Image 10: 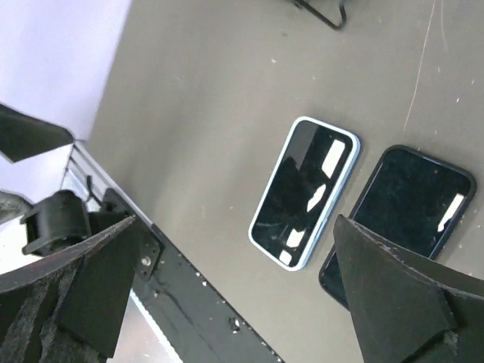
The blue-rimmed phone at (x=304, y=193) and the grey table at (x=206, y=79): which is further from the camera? grey table
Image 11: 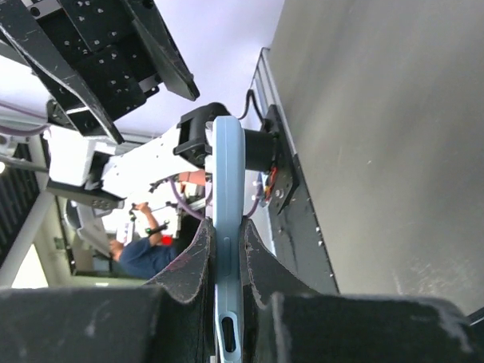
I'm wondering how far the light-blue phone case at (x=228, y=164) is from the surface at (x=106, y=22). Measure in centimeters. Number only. 18.5
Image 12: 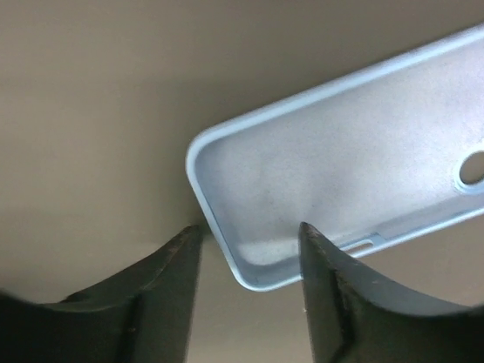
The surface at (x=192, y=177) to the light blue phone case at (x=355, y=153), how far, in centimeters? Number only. 6.5
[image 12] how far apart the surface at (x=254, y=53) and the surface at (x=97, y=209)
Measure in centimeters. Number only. 8.9
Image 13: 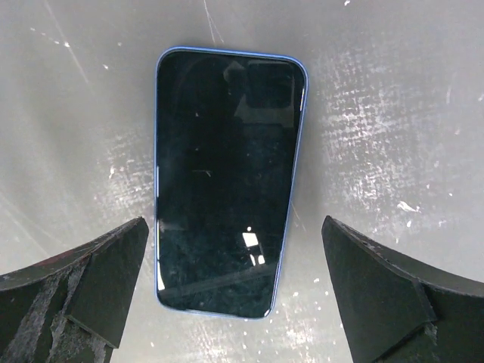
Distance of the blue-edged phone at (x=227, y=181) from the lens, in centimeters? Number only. 15.2
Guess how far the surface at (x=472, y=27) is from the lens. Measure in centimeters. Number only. 12.8
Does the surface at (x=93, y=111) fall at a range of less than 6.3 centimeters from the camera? no
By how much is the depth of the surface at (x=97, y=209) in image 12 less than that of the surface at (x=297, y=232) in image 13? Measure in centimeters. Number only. 2.5
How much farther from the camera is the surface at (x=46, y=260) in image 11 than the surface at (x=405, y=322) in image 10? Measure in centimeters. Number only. 410.3
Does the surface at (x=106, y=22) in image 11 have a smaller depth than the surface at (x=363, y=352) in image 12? no
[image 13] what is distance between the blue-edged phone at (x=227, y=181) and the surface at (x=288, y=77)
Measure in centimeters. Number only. 5.8
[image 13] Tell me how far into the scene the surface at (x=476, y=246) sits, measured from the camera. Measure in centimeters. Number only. 16.2
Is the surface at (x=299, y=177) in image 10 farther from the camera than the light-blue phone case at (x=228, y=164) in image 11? yes
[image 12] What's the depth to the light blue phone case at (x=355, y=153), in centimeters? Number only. 13.6
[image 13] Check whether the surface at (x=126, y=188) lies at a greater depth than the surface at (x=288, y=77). yes
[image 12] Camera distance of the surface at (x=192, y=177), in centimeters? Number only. 13.0
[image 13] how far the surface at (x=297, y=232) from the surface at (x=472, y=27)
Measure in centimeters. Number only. 12.4
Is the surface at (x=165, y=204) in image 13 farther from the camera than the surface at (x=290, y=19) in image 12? yes
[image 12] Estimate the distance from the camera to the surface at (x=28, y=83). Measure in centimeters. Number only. 12.2
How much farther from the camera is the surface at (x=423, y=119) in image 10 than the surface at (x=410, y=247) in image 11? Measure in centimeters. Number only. 5.7
